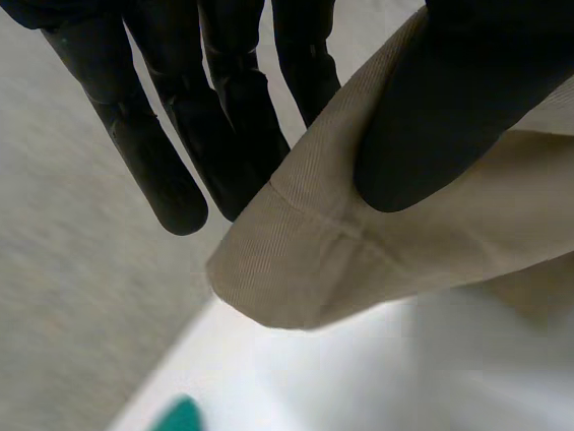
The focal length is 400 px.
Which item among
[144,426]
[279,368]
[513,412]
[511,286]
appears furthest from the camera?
[144,426]

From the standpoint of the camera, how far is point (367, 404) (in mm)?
234

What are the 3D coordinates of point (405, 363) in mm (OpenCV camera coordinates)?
(71, 88, 235)

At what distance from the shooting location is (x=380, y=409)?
225 millimetres

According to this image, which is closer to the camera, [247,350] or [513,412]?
[513,412]

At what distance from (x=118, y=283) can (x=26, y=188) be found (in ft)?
0.523

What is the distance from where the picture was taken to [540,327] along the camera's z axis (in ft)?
0.632

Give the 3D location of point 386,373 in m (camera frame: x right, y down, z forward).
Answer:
(0.061, 0.097, 0.240)

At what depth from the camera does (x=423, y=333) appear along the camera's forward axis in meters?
0.241

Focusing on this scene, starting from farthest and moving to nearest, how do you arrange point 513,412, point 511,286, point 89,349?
point 89,349 → point 511,286 → point 513,412

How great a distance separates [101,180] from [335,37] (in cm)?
44.4

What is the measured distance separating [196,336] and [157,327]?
91 millimetres

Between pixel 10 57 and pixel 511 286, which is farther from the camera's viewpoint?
pixel 10 57

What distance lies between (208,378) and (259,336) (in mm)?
72

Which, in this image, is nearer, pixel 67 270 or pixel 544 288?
pixel 544 288

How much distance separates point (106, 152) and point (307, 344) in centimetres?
37.4

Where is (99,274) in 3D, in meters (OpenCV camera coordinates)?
(-0.246, 0.078, 0.518)

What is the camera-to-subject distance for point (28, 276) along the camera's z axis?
482 millimetres

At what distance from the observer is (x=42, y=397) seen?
48.9cm

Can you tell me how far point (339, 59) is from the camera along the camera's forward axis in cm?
68.4

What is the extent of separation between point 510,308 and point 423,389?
0.064 meters

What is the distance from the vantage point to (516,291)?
0.701 ft

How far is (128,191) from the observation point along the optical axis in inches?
21.03
